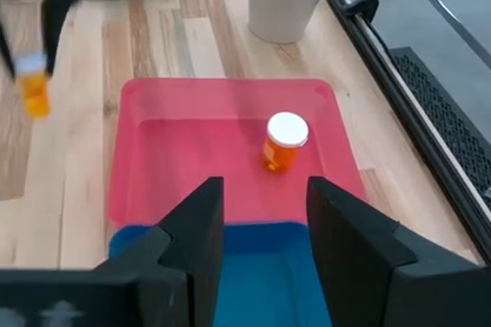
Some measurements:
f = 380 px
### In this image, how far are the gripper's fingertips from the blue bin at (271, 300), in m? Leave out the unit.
0.312

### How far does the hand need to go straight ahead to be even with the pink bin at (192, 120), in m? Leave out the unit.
0.403

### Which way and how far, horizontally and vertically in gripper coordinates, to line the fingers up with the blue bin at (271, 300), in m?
0.036 right, 0.239 down

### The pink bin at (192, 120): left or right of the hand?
left

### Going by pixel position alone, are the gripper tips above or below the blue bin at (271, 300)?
above

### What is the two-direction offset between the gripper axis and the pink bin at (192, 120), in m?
0.055 left, 0.122 down

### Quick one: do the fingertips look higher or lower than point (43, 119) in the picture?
lower

